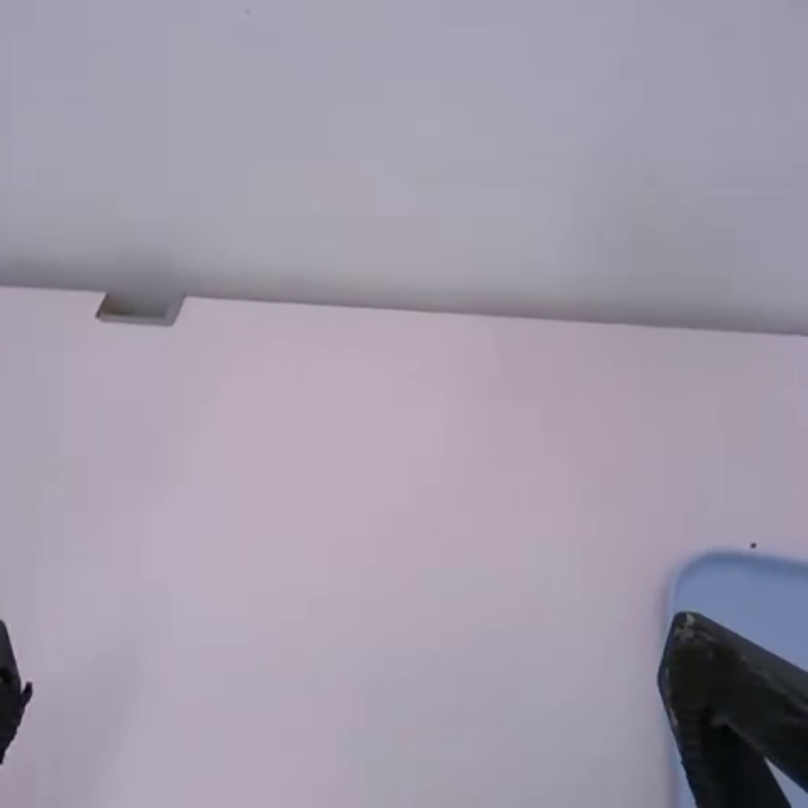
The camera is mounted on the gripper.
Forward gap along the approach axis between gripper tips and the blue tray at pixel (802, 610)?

18.7 cm.

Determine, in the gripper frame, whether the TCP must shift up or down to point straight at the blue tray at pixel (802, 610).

Down.

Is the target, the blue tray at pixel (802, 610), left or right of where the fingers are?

Right.

